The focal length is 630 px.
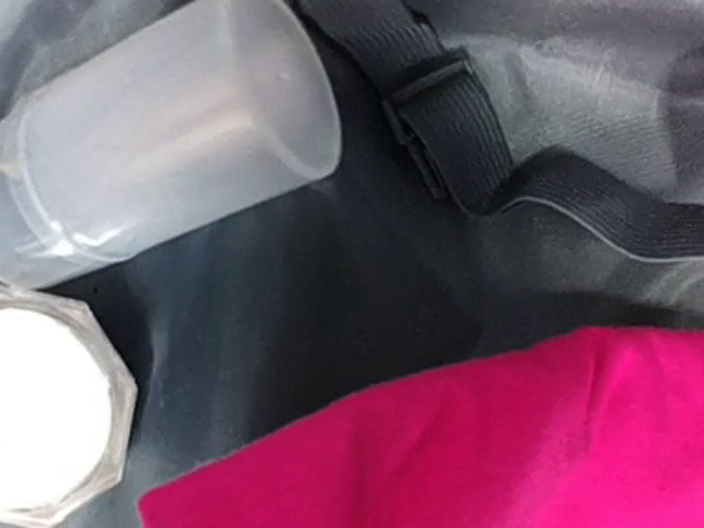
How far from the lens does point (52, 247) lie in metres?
0.138

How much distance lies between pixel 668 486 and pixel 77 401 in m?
0.160

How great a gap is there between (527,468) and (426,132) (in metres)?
0.089

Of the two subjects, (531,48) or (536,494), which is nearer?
(536,494)

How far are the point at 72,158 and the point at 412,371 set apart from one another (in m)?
0.105

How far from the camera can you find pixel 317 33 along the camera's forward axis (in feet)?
0.518

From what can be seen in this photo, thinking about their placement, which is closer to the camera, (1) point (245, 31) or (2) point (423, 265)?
(1) point (245, 31)

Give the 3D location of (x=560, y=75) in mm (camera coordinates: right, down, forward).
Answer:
(61, -56, 172)

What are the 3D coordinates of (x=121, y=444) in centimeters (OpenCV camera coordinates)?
(-6.1, 4.8, 15.4)

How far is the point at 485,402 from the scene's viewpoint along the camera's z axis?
0.129m

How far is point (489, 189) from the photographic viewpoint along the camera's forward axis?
0.175 meters

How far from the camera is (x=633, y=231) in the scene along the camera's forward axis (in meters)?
0.156

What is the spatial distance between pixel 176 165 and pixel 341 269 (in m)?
0.064

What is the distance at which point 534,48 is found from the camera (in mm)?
167

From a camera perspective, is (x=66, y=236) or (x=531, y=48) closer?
(x=66, y=236)

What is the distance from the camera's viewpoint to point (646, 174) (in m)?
0.175

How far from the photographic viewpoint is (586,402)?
0.144 metres

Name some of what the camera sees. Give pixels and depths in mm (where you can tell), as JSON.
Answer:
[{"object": "octagonal jar", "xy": [17, 402], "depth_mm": 144}, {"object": "pink cloth", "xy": [564, 505], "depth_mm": 147}, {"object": "strap", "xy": [600, 218], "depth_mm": 156}, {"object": "clear cylinder", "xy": [152, 128]}]
